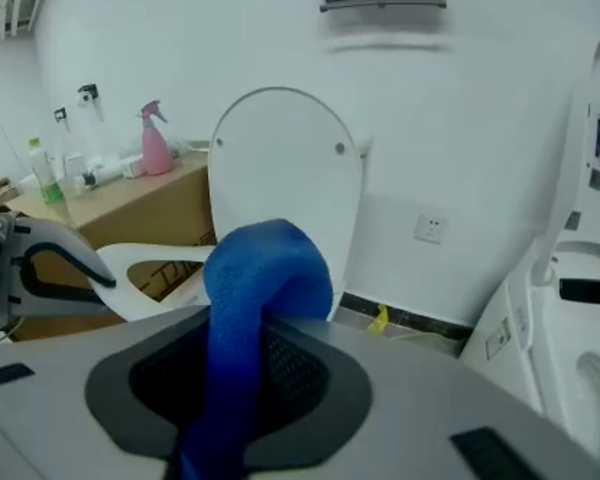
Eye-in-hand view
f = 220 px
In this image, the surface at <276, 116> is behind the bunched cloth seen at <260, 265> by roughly 27 cm.
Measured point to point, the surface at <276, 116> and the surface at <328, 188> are 17 cm apart.
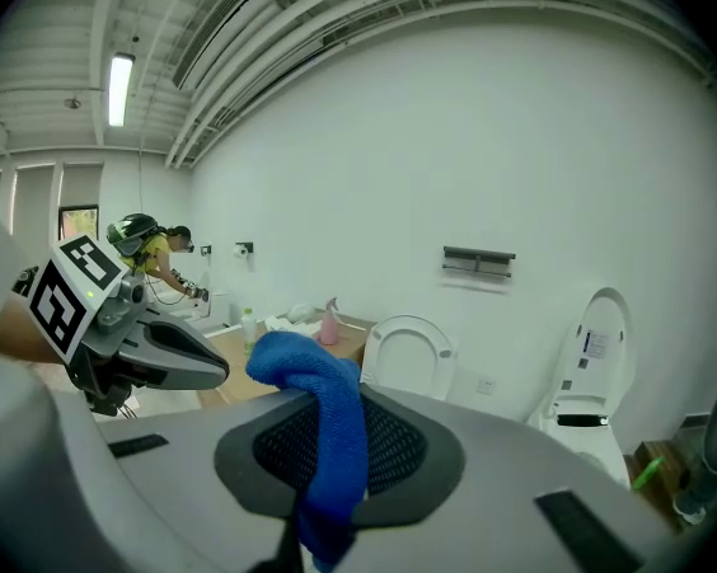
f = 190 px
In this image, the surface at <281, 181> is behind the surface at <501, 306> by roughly 62 cm.
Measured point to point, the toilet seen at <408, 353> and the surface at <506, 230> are 68 cm apart.
